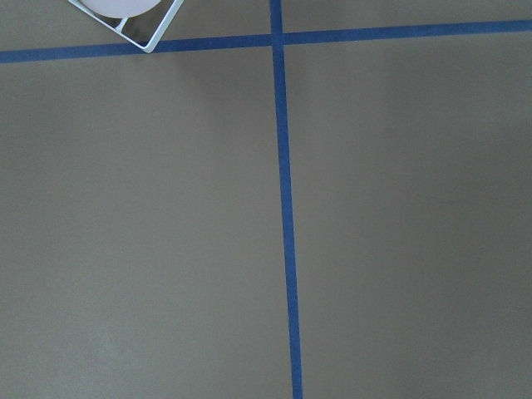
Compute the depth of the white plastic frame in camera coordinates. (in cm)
32.0

